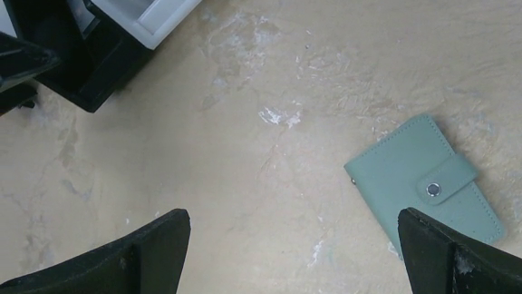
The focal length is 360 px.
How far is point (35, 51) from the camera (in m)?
0.343
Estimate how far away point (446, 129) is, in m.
0.274
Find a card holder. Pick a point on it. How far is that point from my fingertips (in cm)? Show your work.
Where the fingertips would meet: at (293, 215), depth ≈ 15.0 cm
Card holder: at (411, 168), depth ≈ 27.1 cm
Ahead = object depth − fingertip depth = 27.1 − 15.0 = 12.1 cm
Right of the fingertips ≈ 8.9 cm
Down from the fingertips ≈ -2.3 cm
Straight-line distance = √(ahead² + right² + down²) = √(12.1² + 8.9² + (-2.3)²) = 15.2 cm
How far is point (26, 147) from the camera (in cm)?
53.8
